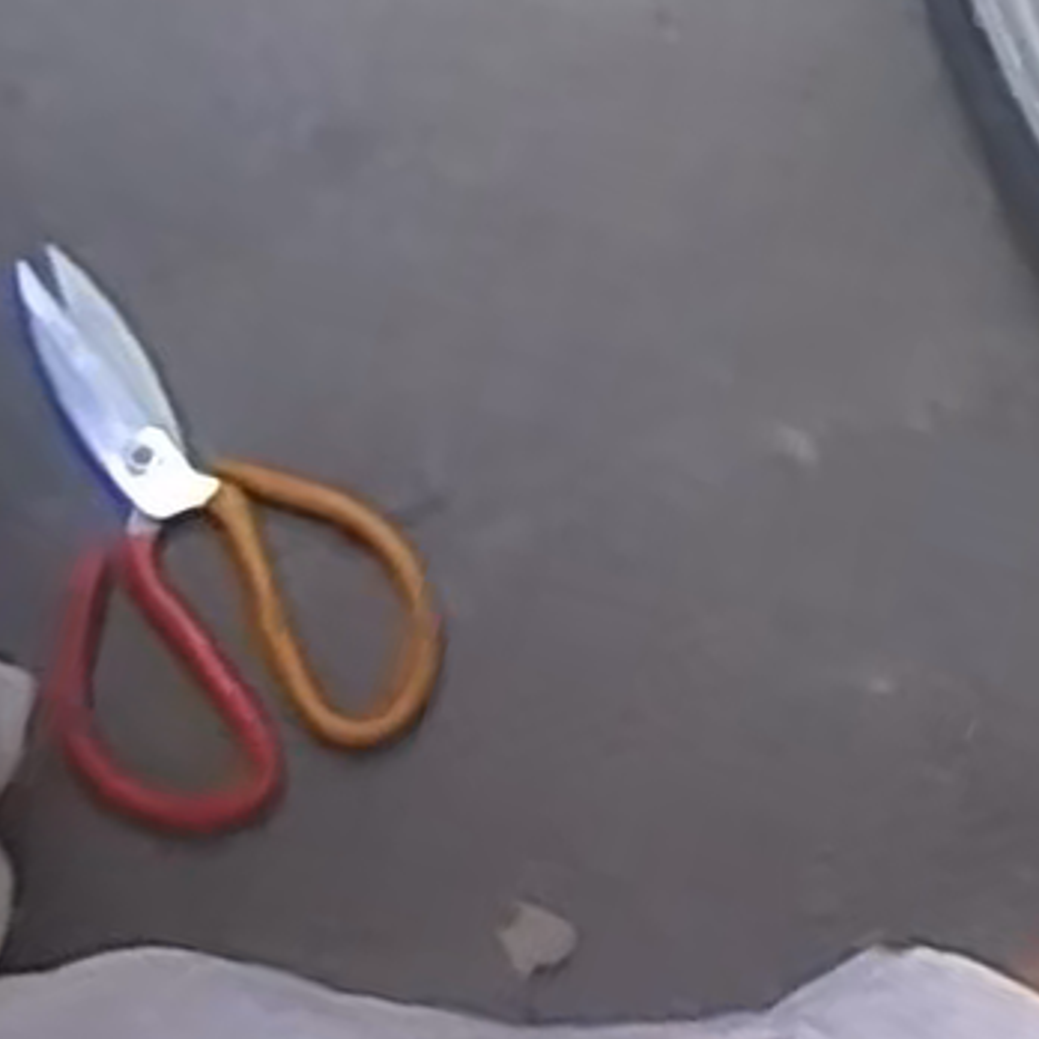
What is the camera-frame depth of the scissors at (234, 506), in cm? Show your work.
Edges: (79, 263), (125, 821)
Real size across the line of sight ≈ 18.5 cm
Apparent size = √((125 - 79)² + (821 - 263)²) = 560 px
Focal length ≈ 2170 px
Depth = focal length · real size / apparent size = 2170 · 18.5 / 560 = 71.7 cm
